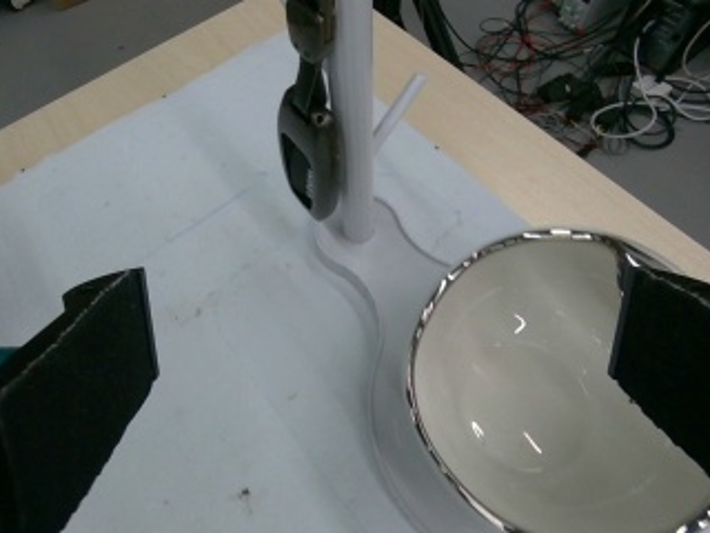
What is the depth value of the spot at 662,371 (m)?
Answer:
0.085 meters
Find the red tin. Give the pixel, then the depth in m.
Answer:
This photo doesn't show any red tin.
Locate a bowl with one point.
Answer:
535,389
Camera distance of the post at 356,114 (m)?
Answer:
0.228 meters
